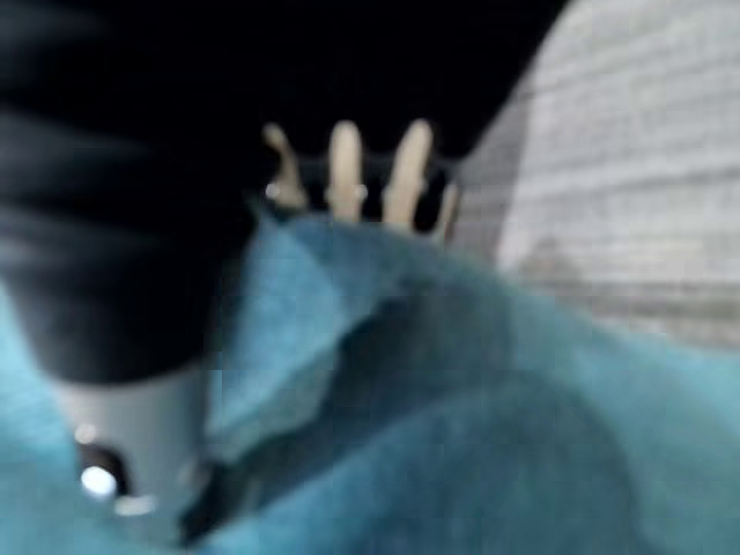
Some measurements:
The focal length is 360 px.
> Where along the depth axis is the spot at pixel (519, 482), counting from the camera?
8.7 centimeters.
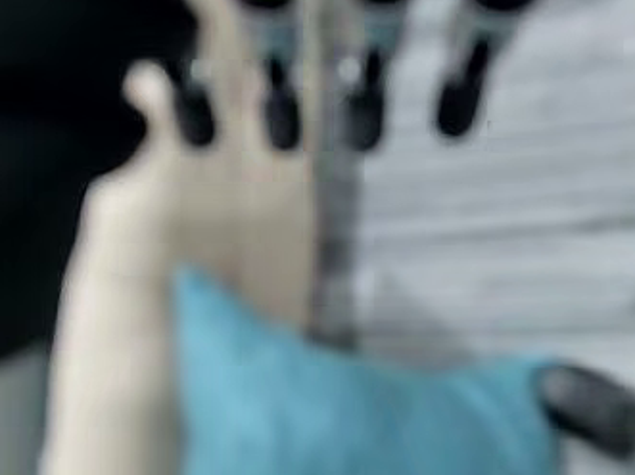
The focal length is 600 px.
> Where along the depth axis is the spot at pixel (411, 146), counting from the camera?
68.5 centimeters.
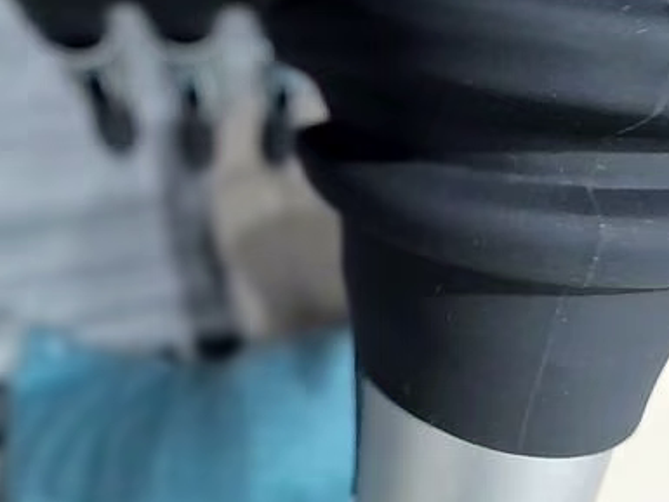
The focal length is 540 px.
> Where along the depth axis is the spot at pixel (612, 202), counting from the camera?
7.2 centimeters.
